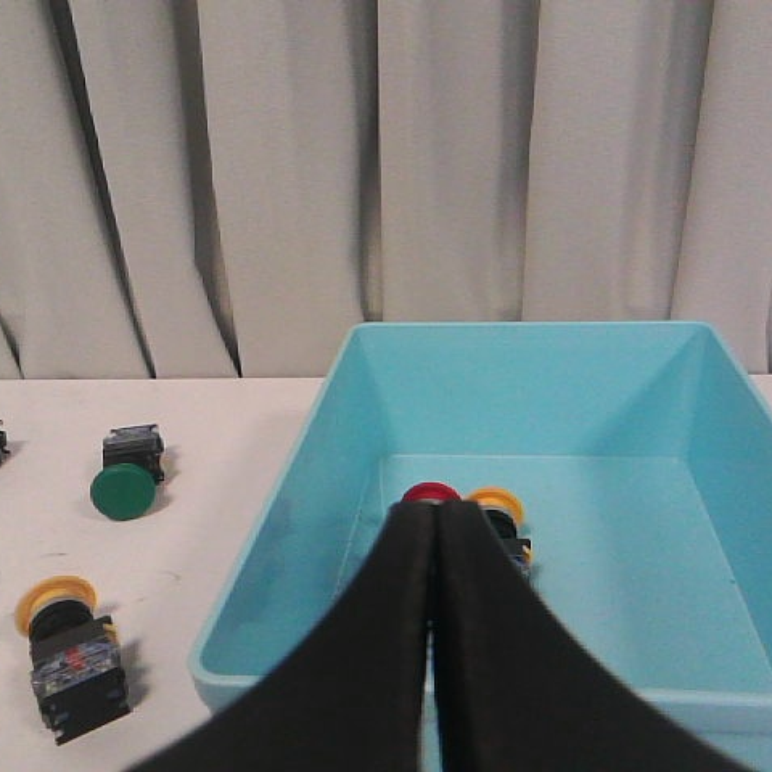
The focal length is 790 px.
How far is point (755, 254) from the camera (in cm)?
61.8
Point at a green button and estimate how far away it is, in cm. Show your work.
Position in the image: (123, 491)
Endpoints: (102, 470), (144, 512)
Span in pixels = √((144 − 102)² + (512 − 470)²) = 59 px
Actual span ≈ 3.8 cm
Depth = focal length × actual span ÷ span in pixels = 790 × 3.8 ÷ 59 = 50.9 cm
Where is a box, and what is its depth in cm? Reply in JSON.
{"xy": [698, 558], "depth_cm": 46.7}
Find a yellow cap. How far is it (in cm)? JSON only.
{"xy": [58, 587], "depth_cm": 41.4}
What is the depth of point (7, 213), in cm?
64.2
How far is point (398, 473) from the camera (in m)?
0.555
